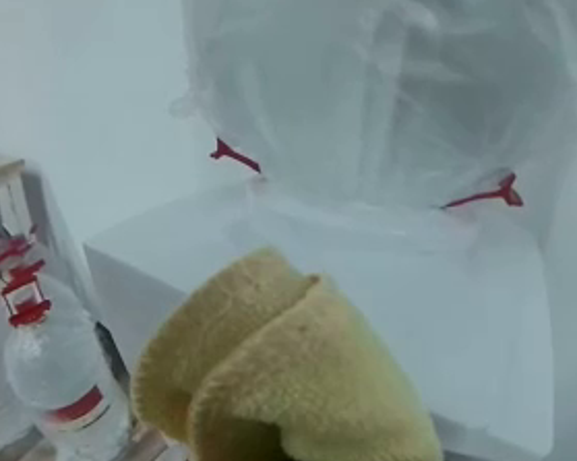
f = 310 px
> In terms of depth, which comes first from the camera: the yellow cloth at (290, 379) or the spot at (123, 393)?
the yellow cloth at (290, 379)
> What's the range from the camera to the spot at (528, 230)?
about 26 centimeters
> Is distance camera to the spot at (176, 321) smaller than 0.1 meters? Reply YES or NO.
YES
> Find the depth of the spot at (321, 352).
about 7 centimeters
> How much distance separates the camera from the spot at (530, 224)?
about 26 centimeters
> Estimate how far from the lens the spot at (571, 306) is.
about 25 centimeters
